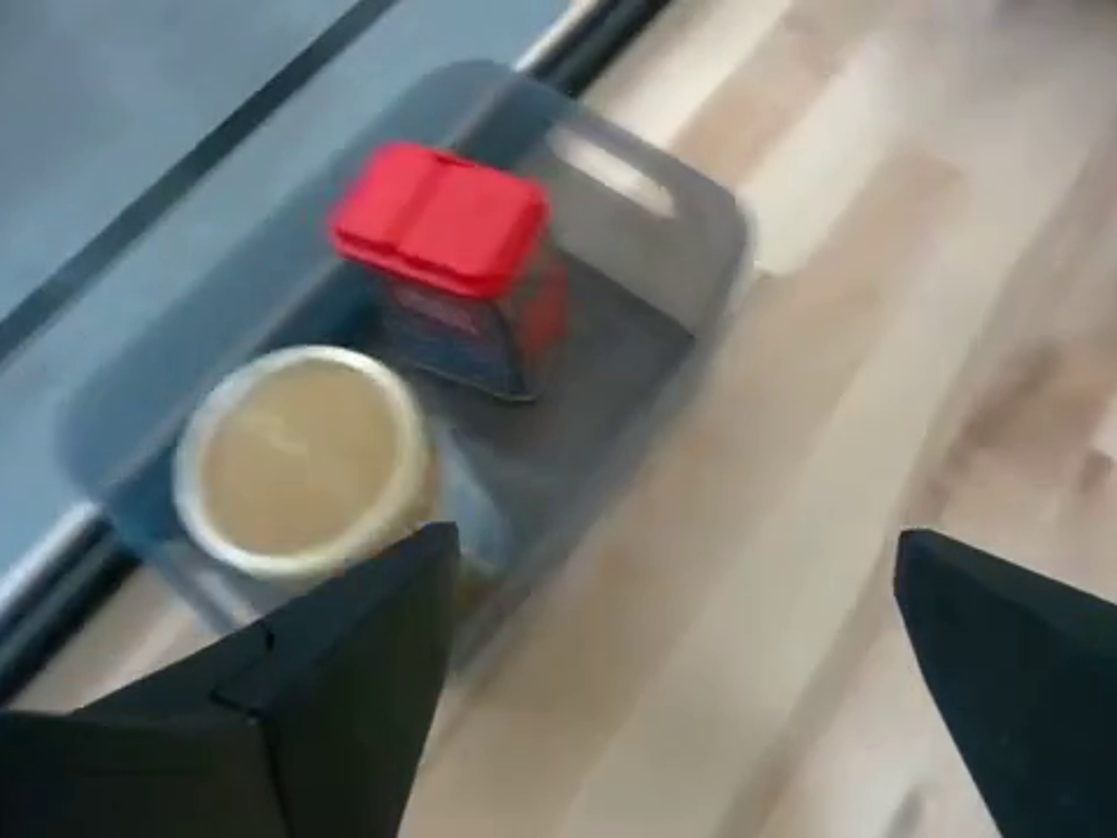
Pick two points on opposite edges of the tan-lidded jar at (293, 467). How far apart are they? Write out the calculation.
Physical size ≈ 6.0 cm
Endpoints: (183, 523), (418, 405)
Apparent size = √((418 - 183)² + (523 - 405)²) = 263 px
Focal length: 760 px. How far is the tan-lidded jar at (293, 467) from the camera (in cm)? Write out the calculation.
Distance = focal length × physical size / apparent size = 760 × 6.0 / 263 = 17.3 cm
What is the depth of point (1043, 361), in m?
0.30
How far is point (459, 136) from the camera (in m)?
0.27
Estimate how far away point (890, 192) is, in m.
0.34
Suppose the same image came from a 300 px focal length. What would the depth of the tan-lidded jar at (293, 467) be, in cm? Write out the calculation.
Distance = focal length × physical size / apparent size = 300 × 6.0 / 263 = 6.8 cm
